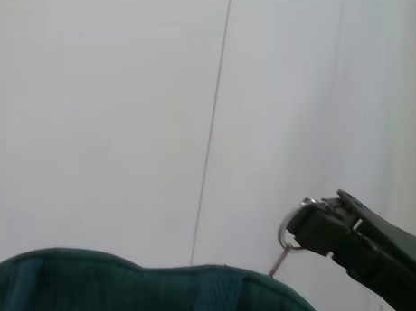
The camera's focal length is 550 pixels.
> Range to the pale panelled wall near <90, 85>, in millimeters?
581
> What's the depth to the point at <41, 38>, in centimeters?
53.1
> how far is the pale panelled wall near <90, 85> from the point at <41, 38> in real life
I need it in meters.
0.074
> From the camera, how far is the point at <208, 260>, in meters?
0.751
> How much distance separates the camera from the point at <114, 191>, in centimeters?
61.0
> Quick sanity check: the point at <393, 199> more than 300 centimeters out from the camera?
no
